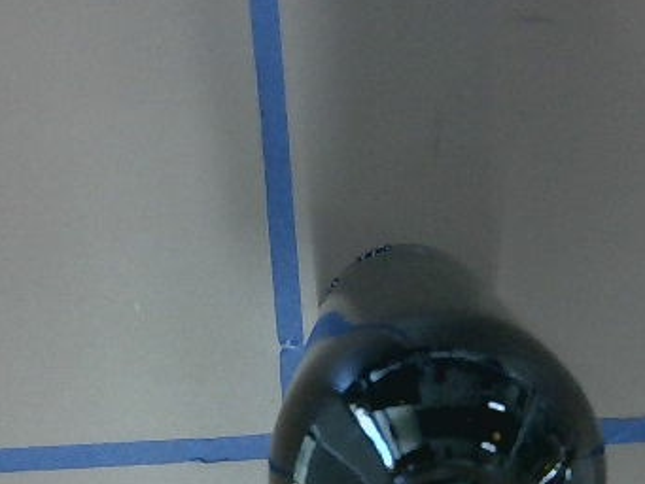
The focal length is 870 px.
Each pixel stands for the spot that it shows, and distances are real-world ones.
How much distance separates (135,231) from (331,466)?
0.594 feet

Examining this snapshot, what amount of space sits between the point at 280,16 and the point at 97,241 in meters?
0.106

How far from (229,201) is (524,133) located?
0.363 ft

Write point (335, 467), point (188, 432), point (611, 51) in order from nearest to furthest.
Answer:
point (335, 467), point (611, 51), point (188, 432)

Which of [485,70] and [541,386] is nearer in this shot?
[541,386]

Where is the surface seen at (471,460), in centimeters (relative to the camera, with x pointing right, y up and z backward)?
(2.8, -4.1, -16.1)

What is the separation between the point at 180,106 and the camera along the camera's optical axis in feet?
1.059

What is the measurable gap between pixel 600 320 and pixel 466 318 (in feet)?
0.521

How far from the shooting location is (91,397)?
0.338 m

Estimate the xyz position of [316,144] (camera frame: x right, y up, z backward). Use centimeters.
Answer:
(-0.2, 3.5, -32.3)

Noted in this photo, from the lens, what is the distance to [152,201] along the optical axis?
1.075 feet

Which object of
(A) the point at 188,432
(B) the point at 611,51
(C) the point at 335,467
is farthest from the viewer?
(A) the point at 188,432

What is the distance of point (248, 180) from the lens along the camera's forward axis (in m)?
0.325

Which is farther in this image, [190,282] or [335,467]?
[190,282]

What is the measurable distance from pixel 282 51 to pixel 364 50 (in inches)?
1.14

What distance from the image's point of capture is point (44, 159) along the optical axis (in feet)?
1.073

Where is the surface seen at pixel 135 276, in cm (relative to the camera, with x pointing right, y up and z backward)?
(-7.0, -1.3, -33.1)

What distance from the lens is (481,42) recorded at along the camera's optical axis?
1.036 ft

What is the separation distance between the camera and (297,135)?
0.322 m

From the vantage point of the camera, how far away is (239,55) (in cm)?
32.0

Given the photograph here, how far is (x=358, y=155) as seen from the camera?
12.70 inches

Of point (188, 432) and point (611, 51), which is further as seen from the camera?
point (188, 432)

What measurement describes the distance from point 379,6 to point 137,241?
122mm
